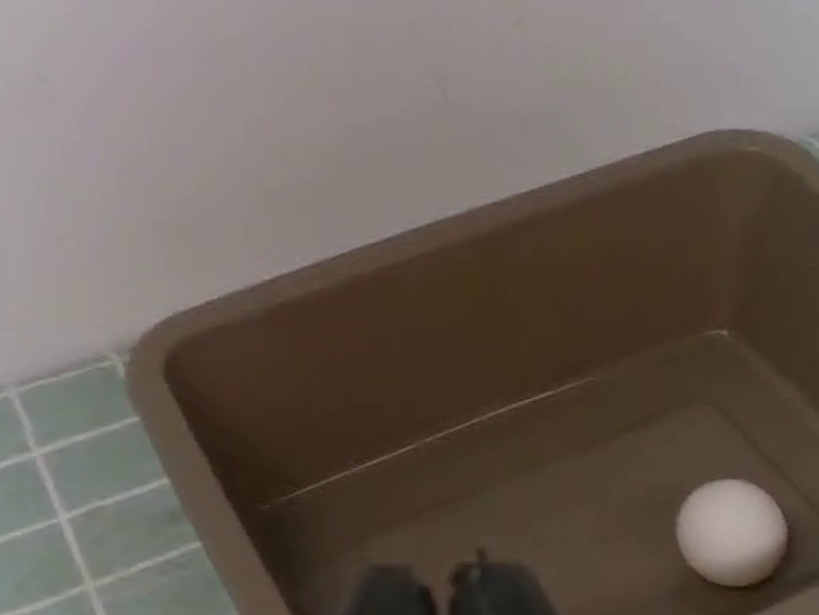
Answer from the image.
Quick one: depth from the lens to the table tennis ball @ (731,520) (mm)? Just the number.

546

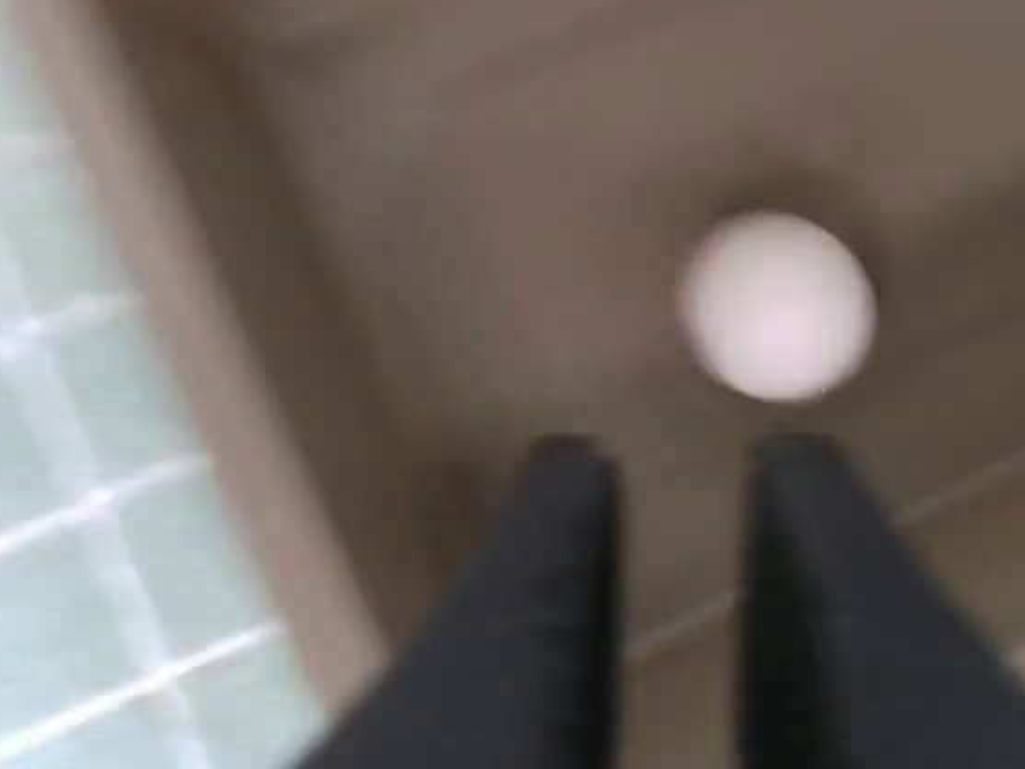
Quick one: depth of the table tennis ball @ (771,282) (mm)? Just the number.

349

